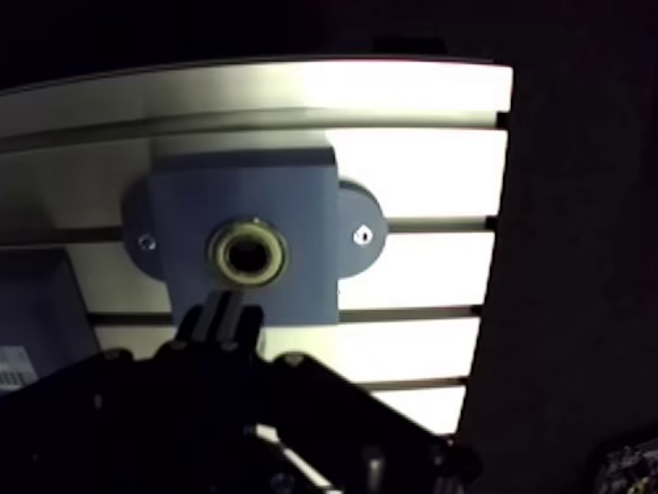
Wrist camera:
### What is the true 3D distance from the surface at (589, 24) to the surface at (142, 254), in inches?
I get 49.1 in.

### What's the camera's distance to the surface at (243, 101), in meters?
The camera is 0.199 m from the surface at (243, 101).

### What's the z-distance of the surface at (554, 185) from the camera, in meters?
Estimated at 1.256 m.

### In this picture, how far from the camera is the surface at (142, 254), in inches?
8.6 in.

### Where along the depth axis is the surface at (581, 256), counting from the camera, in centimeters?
Roughly 136.6 cm from the viewpoint.

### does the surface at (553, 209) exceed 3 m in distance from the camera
no

